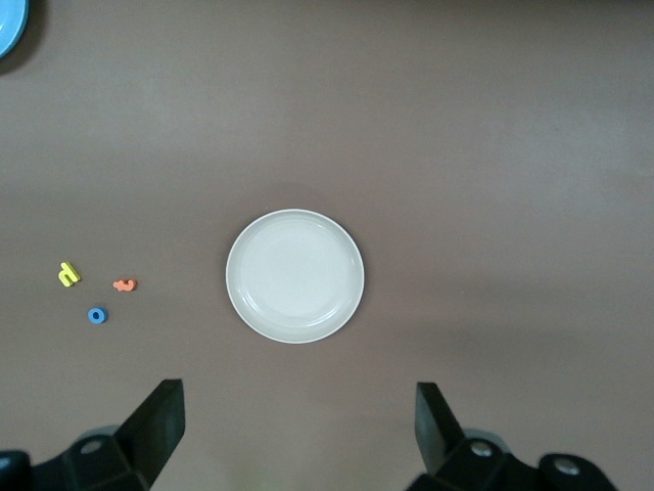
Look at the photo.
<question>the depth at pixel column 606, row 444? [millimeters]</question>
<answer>628mm</answer>
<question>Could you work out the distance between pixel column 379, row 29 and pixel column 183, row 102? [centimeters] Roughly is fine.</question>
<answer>29cm</answer>
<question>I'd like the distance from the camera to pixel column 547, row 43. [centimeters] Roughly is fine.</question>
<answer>53cm</answer>
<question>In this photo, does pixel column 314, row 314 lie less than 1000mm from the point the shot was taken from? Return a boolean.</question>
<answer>true</answer>
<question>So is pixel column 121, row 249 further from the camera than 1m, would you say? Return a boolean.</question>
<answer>false</answer>
